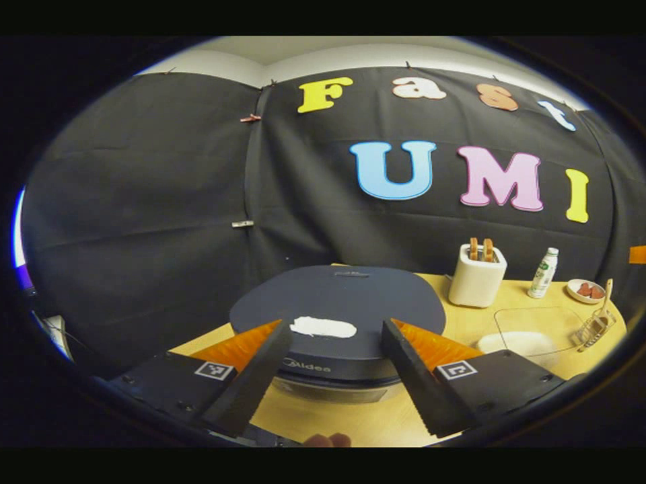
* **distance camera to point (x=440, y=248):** 29.3 in
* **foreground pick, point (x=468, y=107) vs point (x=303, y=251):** point (x=468, y=107)
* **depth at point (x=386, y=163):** 28.7 in
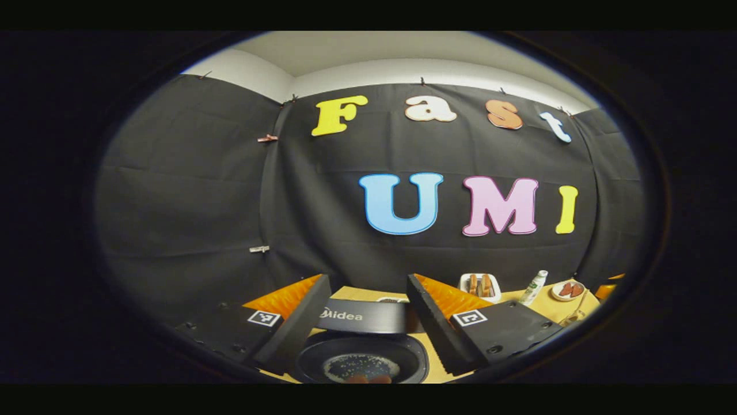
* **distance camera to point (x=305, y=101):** 28.7 in
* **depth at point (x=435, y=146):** 25.8 in
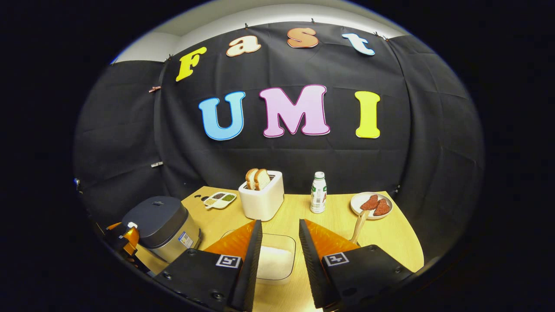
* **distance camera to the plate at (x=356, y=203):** 20.3 in
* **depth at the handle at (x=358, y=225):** 9.8 in
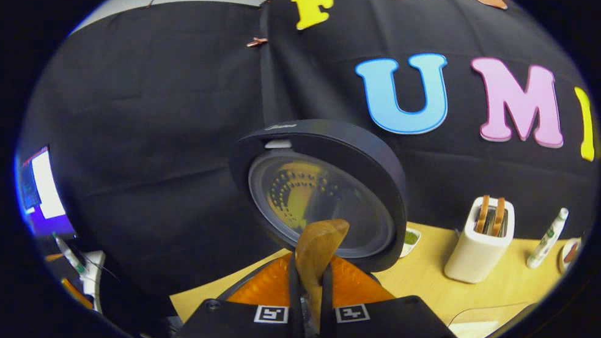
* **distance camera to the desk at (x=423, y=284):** 12.0 in
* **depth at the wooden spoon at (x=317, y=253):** 4.3 in
